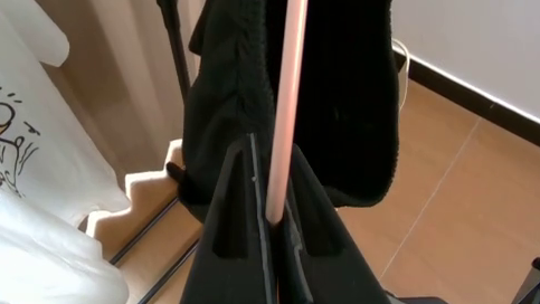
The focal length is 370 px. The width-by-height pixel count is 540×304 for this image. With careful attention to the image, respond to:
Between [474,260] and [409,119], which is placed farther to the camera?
[409,119]

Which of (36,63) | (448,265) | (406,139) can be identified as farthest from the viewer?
(406,139)

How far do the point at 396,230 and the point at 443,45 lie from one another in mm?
698

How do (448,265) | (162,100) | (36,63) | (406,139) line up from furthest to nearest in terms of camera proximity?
(406,139) → (448,265) → (162,100) → (36,63)

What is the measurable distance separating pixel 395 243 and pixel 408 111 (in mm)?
557

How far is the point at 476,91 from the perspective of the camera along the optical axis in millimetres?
1442

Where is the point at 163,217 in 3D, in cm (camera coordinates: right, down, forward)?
(-36.2, 22.0, 119.5)

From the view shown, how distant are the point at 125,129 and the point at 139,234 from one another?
1.228ft

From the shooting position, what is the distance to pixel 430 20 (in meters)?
1.358

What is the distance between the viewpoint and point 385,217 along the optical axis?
128.1 centimetres

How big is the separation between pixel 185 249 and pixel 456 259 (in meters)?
0.879

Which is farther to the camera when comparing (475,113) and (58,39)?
(475,113)

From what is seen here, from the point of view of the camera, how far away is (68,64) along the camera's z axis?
2.283ft

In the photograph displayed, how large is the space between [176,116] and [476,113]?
116.3cm

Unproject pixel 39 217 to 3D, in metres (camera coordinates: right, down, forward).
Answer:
(-0.357, 0.101, 0.526)

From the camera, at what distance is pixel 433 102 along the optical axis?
1.549 m

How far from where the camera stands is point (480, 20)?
1.261 metres

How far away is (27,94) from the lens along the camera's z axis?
503 mm

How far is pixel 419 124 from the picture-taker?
4.883ft

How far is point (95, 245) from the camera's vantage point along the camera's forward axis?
0.775 meters

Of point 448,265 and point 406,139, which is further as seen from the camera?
point 406,139

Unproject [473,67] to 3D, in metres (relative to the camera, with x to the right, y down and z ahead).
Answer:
(0.726, -0.304, 1.389)

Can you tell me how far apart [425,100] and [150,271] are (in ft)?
4.083
